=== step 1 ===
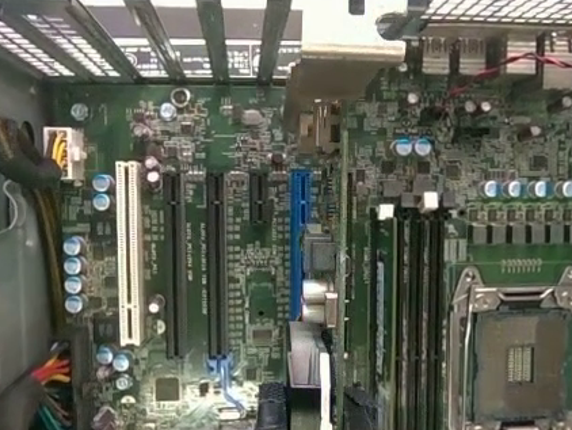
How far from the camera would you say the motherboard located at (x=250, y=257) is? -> approx. 264 millimetres
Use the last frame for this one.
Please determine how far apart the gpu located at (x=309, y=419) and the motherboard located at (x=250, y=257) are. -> approx. 139 millimetres
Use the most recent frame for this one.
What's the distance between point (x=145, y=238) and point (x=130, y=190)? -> approx. 25 millimetres
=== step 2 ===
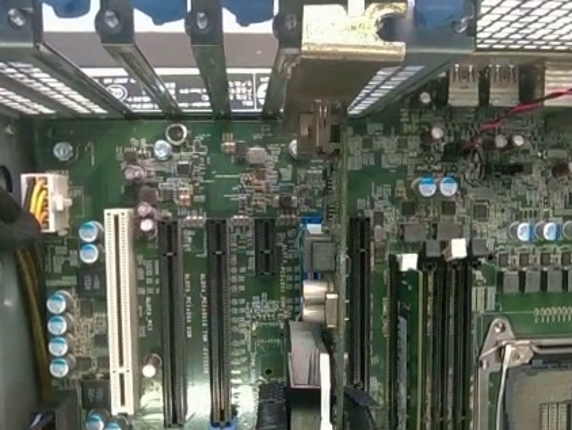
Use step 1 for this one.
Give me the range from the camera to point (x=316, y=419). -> approx. 131 millimetres
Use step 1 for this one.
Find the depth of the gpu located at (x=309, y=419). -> approx. 130 millimetres
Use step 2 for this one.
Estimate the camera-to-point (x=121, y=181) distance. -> approx. 230 millimetres
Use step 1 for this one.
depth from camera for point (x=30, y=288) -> approx. 236 millimetres
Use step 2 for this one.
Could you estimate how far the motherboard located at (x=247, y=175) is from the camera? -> approx. 234 millimetres
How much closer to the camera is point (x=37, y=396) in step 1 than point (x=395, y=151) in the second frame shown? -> 33 millimetres
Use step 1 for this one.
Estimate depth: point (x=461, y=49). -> approx. 253 millimetres
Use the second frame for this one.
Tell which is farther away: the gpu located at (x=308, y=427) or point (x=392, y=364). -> point (x=392, y=364)
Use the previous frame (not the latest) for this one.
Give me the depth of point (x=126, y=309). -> approx. 247 millimetres
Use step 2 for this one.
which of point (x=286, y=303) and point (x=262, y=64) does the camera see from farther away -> point (x=286, y=303)
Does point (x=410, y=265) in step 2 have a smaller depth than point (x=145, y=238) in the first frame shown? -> yes
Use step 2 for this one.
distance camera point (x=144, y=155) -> approx. 231 millimetres
